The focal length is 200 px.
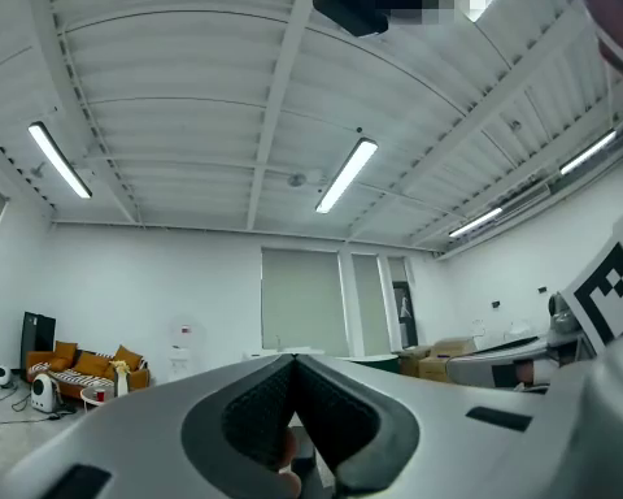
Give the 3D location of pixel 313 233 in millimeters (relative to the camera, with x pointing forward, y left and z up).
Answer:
(3498, -36, 292)

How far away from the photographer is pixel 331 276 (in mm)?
3662

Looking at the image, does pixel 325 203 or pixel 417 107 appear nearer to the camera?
pixel 417 107

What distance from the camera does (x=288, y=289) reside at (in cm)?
323.1

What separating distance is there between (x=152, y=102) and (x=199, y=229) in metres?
2.088

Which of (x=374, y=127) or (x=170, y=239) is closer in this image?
(x=374, y=127)

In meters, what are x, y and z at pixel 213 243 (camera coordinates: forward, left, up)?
(2.941, 1.581, 0.103)

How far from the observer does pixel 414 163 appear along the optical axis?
88.46 inches

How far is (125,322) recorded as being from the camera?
6.497 feet

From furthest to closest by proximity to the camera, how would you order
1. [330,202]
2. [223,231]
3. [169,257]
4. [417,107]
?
[223,231] > [169,257] > [330,202] > [417,107]

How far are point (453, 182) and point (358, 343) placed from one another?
3.079 m

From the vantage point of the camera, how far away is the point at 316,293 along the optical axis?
3.408m

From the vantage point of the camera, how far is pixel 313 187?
2.590m

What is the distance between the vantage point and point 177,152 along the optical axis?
171.2 cm

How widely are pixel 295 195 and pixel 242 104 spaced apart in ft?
4.739

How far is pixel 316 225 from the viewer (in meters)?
3.560

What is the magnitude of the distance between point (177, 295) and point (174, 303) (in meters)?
0.120
